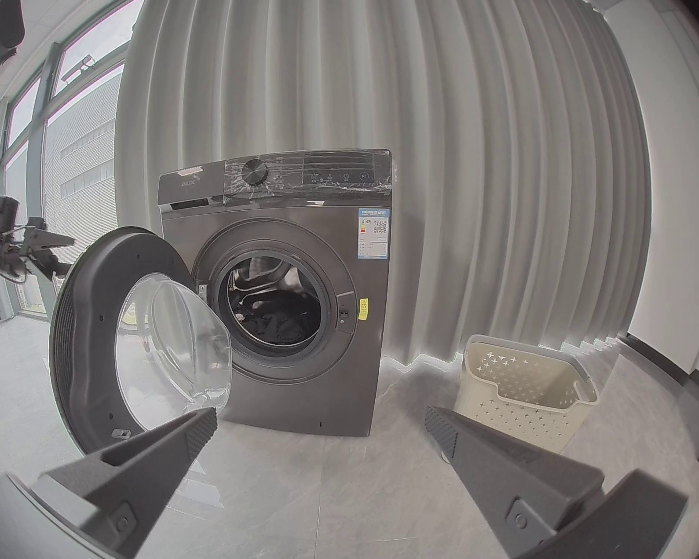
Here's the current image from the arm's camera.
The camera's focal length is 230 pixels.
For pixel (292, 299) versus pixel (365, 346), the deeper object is pixel (292, 299).
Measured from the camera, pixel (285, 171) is 454 mm away.
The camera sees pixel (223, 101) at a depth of 719 mm.
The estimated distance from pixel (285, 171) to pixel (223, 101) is 683 mm.
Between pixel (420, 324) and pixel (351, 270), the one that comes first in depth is pixel (351, 270).
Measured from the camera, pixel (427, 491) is 479 mm away.
